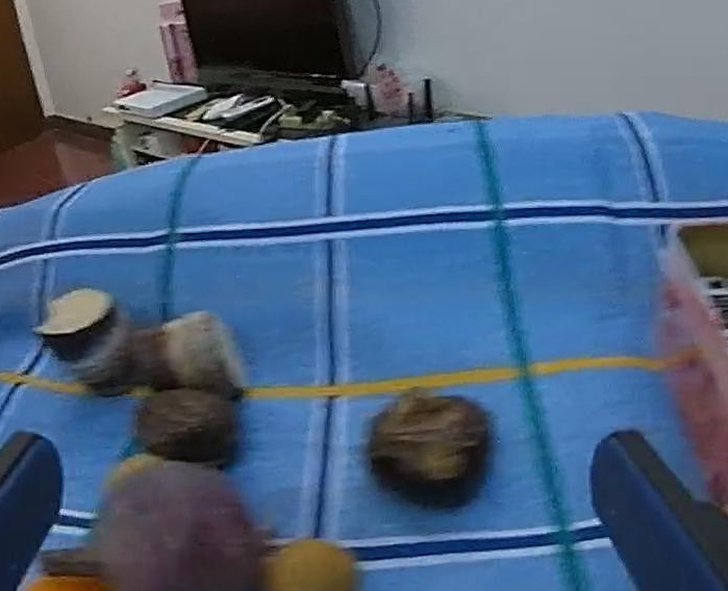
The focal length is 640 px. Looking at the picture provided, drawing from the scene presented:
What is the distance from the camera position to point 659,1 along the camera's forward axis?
111.3 cm

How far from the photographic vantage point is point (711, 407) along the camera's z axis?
18.3cm

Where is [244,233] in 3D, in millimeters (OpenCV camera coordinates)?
(-57, -30, 302)

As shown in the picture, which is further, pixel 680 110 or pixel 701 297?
pixel 680 110

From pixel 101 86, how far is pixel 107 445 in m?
3.399

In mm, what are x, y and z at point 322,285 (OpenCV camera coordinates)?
(-19, -4, 287)

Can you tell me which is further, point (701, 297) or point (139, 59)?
point (139, 59)

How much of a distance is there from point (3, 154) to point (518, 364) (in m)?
4.372

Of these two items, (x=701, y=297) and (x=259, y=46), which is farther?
(x=259, y=46)

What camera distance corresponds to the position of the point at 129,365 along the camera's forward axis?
26.4 centimetres

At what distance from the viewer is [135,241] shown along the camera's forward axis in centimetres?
30.9

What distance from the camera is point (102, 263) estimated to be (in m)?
0.307

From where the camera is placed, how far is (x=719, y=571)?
0.071 meters

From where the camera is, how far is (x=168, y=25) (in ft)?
7.271

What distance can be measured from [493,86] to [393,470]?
1468mm

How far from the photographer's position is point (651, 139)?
29.0cm

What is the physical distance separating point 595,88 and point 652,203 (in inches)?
46.78
